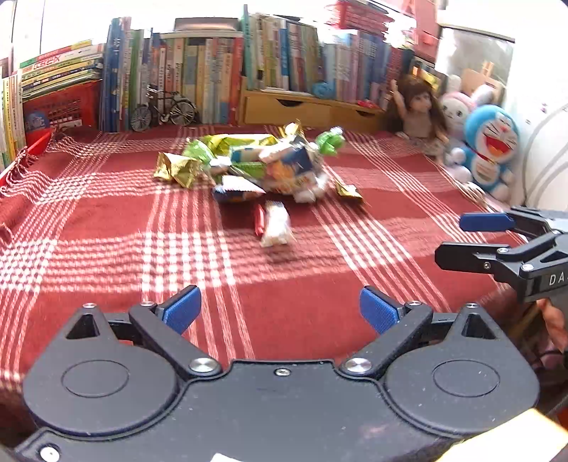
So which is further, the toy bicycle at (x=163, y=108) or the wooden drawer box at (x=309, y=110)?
the wooden drawer box
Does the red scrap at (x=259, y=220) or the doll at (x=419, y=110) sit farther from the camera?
the doll
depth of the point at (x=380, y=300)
11.8 centimeters
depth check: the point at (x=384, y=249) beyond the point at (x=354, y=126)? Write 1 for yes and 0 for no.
0
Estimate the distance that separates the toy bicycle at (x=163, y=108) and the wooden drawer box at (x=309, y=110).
38.1 centimeters
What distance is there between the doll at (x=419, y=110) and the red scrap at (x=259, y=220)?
63.1 centimeters
